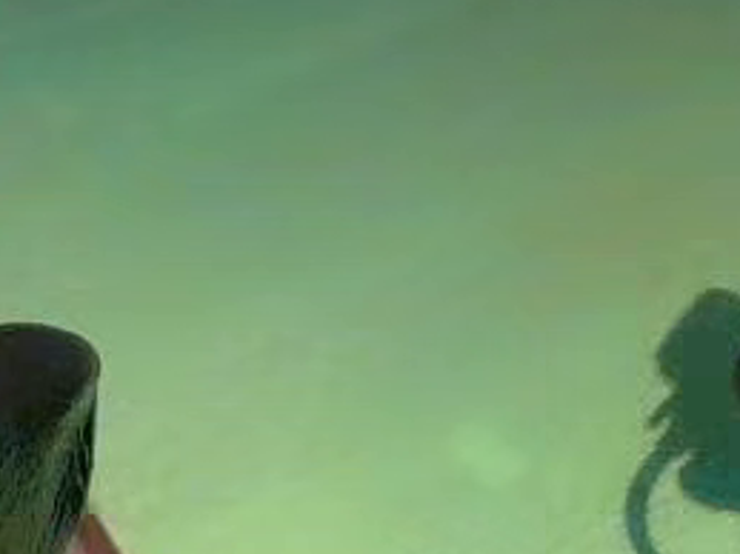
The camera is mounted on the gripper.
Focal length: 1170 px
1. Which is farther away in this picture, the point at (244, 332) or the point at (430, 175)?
Between the point at (244, 332) and the point at (430, 175), the greater distance from the camera belongs to the point at (430, 175).
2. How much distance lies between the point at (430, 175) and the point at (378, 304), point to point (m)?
The Euclidean distance from the point at (430, 175) to the point at (378, 304) measures 0.075 m.
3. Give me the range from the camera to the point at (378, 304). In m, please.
By my estimate, the point at (378, 304) is 0.386 m from the camera.
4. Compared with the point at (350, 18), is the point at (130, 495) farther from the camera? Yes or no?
No.
